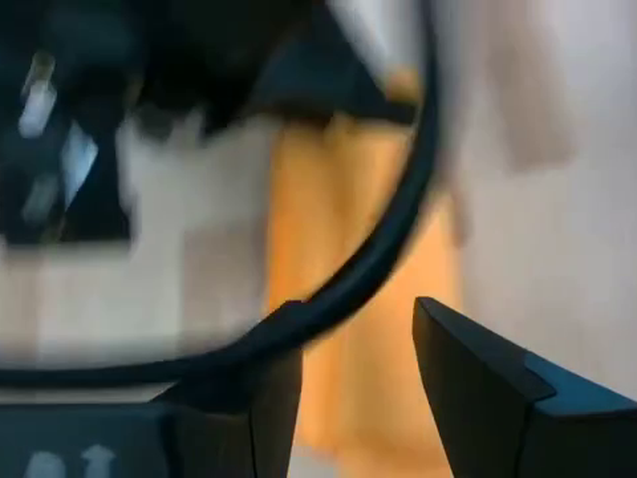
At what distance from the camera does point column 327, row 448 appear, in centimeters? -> 16.8
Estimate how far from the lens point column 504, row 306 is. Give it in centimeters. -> 16.4
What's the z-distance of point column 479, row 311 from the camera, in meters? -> 0.166
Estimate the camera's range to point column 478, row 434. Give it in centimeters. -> 7.2
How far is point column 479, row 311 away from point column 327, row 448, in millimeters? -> 80
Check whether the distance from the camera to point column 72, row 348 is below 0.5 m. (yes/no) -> Yes
